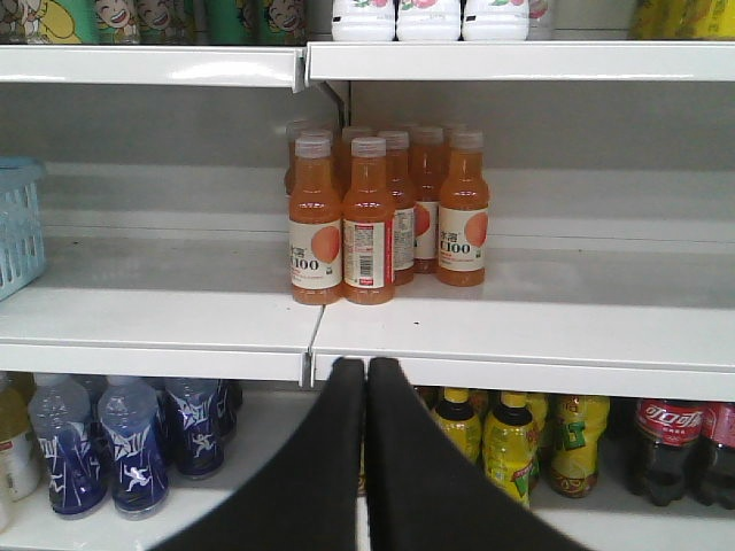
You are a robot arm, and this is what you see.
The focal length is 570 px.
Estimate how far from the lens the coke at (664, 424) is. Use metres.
roughly 0.735 metres
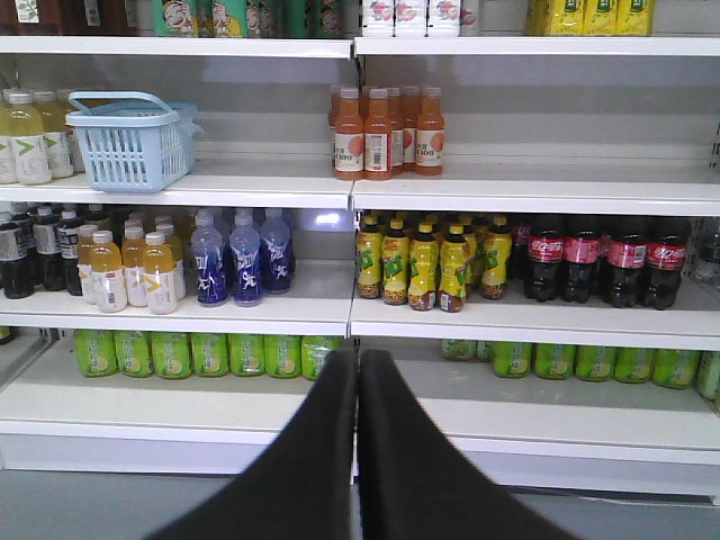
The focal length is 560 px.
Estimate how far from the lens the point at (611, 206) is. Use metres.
roughly 1.111 metres
